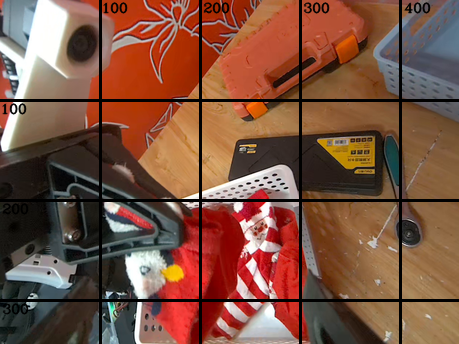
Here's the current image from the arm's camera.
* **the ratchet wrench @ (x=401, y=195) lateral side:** Right
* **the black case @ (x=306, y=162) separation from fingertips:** 36.3 cm
